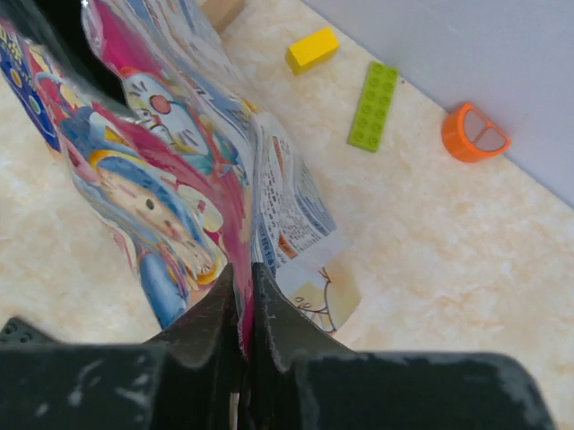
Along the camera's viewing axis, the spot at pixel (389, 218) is 42 centimeters out.
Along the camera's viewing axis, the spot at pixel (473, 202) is 44 centimeters out.
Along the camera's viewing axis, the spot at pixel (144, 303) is 37 centimeters out.
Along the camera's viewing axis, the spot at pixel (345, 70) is 43 centimeters out.
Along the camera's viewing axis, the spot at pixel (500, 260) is 44 centimeters out.
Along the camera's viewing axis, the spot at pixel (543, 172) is 44 centimeters out.
